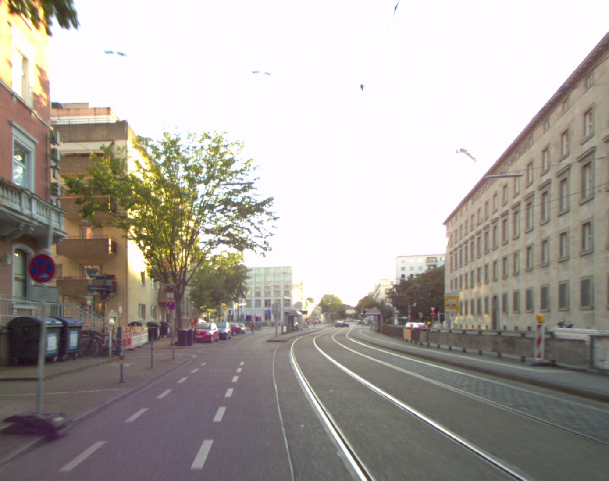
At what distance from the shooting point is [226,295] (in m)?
44.3

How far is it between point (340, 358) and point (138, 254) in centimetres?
1941

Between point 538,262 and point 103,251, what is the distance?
3873 cm

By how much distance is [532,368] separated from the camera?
40.3ft

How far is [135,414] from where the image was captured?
654cm

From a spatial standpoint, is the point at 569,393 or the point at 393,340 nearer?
the point at 569,393

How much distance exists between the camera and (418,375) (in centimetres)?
1134

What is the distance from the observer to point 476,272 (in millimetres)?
61982

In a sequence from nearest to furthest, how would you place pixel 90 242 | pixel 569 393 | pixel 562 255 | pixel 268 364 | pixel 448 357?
pixel 569 393
pixel 268 364
pixel 448 357
pixel 90 242
pixel 562 255

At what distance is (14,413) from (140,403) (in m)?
2.36

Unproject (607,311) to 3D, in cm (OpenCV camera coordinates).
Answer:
(2017, 523, 3046)

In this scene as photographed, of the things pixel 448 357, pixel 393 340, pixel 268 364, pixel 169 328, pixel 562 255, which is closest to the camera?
pixel 268 364

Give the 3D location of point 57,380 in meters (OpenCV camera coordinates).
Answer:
(-6.35, 3.49, 8.89)

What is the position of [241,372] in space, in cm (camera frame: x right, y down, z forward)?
(-203, 413, 1191)

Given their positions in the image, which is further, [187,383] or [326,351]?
[326,351]

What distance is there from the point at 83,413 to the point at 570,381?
10801 mm

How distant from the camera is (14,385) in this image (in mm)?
7838

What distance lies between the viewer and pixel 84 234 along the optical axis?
27.2 metres

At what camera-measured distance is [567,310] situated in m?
35.8

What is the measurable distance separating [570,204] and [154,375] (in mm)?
36642

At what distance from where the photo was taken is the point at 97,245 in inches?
1003

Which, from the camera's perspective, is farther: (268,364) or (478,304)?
(478,304)

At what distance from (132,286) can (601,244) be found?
109 ft
